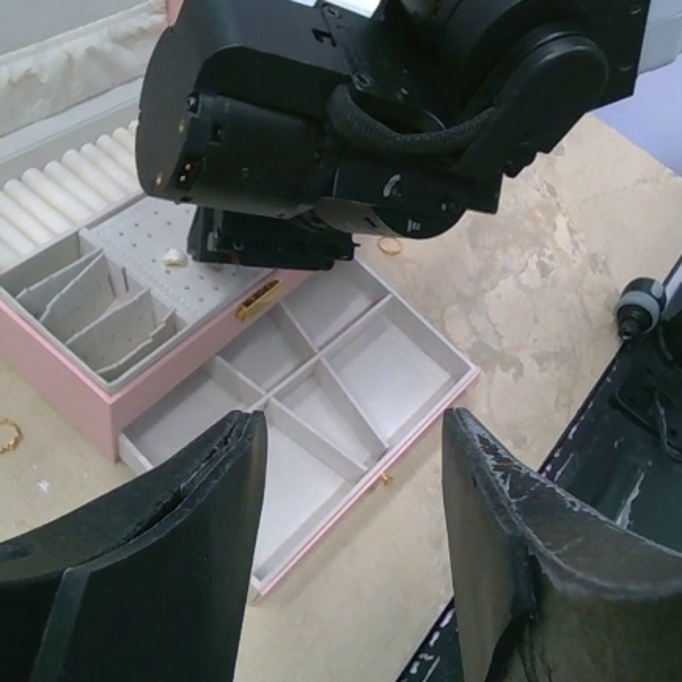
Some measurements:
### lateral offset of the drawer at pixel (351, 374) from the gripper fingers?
Left 1.8 cm.

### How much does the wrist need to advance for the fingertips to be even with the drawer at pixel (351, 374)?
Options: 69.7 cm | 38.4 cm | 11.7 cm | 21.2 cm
21.2 cm

